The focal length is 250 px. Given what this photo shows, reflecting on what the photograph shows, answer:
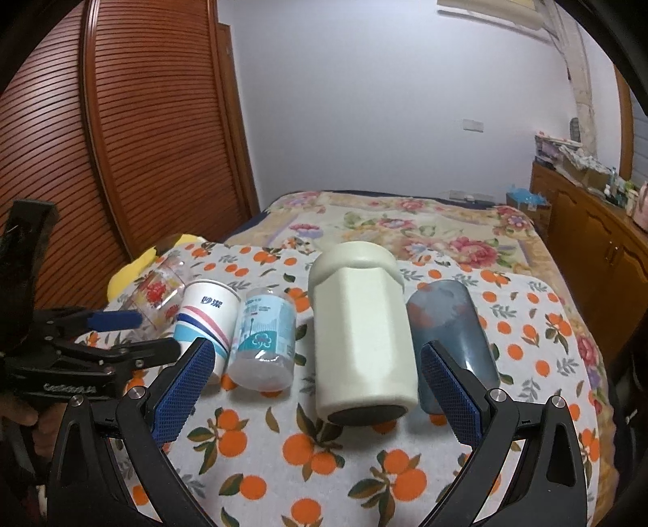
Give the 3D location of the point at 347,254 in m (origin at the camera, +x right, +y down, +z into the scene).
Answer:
(0.025, -0.011, 0.203)

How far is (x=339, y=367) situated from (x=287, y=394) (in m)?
0.081

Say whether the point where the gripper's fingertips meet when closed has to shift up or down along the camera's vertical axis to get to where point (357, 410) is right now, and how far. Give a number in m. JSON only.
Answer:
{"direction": "down", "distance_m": 0.048}

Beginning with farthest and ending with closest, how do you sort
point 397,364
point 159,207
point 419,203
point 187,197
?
point 419,203, point 187,197, point 159,207, point 397,364

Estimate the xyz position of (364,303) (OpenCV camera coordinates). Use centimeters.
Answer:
(3.3, 2.4, 17.0)

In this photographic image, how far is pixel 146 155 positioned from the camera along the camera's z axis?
2.210 ft

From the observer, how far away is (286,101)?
1753 mm

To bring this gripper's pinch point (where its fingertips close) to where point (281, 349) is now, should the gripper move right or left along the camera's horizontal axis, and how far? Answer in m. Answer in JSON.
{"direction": "left", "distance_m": 0.029}

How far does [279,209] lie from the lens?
1.221 metres

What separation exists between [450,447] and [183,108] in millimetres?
1231

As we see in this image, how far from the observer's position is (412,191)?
191.9 cm

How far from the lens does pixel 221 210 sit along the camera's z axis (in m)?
1.134

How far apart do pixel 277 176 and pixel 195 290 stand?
2.199 m

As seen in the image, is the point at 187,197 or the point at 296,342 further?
the point at 187,197

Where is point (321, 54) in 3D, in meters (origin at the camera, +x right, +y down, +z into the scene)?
(0.030, -1.692, 1.428)

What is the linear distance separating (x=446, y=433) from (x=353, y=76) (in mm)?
2108

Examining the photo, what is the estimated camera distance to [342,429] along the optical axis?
164 mm

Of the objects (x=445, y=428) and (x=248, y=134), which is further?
(x=248, y=134)

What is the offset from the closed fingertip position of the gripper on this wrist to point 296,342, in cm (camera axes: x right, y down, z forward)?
(-2.3, 3.8, 11.3)

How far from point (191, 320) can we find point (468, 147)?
2.119m

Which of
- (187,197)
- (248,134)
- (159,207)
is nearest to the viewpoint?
(159,207)

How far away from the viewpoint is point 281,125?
6.240 ft

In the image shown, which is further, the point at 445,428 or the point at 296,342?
the point at 296,342

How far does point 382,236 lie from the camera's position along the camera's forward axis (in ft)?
3.025

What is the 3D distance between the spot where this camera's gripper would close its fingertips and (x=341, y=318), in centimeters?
4.0

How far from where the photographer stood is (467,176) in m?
1.675

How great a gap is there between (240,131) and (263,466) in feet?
7.215
